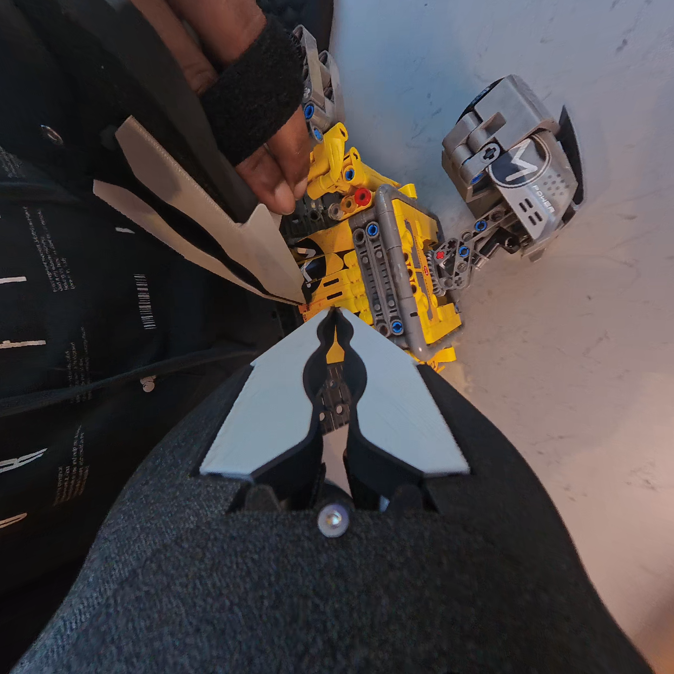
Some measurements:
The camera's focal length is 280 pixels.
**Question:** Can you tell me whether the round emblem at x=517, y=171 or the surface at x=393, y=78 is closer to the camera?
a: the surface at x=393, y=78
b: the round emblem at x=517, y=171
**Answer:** b

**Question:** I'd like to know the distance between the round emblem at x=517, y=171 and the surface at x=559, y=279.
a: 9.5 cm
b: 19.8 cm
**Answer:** a

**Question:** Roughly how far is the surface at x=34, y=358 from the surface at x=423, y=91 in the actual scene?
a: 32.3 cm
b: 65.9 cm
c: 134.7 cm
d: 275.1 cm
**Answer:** a

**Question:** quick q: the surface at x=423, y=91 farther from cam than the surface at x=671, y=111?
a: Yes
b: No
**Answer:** a

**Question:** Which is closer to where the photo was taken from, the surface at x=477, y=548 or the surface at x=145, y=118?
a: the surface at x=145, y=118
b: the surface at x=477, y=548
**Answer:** b

